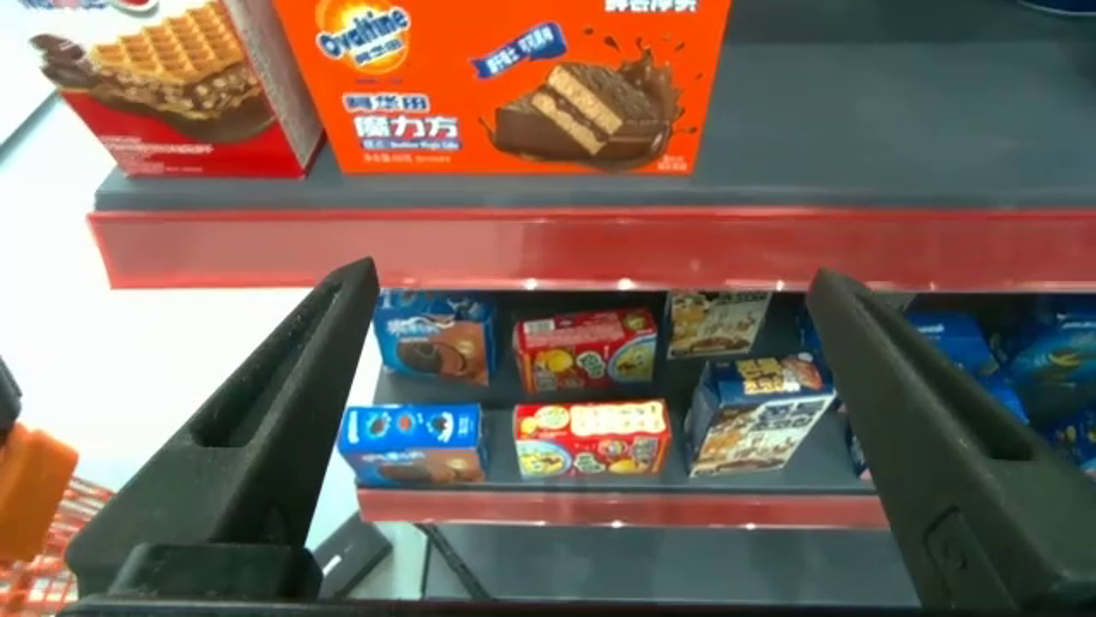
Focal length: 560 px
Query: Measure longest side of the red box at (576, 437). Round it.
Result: About 16 centimeters.
